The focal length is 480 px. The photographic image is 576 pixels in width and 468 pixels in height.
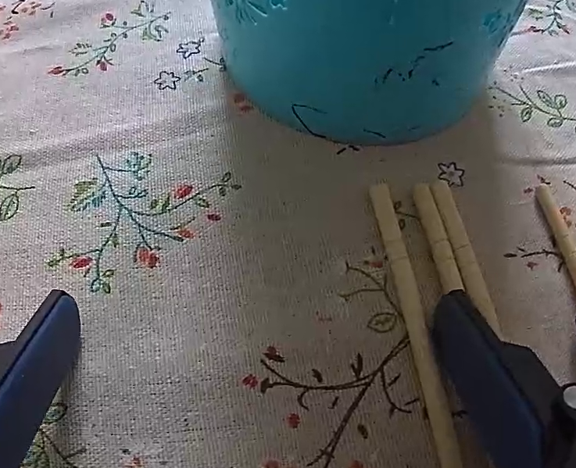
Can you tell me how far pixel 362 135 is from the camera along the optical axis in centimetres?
14.4

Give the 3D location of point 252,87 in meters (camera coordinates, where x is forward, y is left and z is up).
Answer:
(0.147, 0.011, 0.046)

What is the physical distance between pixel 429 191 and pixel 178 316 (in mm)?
80

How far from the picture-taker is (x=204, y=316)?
0.400 ft

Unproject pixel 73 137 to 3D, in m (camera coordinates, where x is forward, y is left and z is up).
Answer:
(0.145, 0.071, 0.030)

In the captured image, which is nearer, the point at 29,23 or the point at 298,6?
the point at 298,6

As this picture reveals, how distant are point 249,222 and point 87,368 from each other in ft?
0.197

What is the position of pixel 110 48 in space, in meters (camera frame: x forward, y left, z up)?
(0.164, 0.067, 0.069)

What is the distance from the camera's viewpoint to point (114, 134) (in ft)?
0.480

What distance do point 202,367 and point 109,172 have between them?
0.218 ft

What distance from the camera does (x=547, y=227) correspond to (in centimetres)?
13.7

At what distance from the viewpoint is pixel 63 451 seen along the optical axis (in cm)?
10.2

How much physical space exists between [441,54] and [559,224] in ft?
0.227

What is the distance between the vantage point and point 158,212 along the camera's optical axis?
134 millimetres

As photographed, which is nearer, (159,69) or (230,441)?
(230,441)

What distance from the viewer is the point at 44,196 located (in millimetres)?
134

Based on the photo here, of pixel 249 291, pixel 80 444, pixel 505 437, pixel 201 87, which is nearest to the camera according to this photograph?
pixel 505 437

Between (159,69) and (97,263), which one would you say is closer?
(97,263)

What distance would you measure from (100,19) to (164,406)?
0.497 feet

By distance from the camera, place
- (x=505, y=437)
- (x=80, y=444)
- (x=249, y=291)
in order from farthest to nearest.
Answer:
(x=249, y=291), (x=80, y=444), (x=505, y=437)

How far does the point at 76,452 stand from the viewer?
102 mm

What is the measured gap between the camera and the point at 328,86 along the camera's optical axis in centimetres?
12.6

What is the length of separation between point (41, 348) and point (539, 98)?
181mm
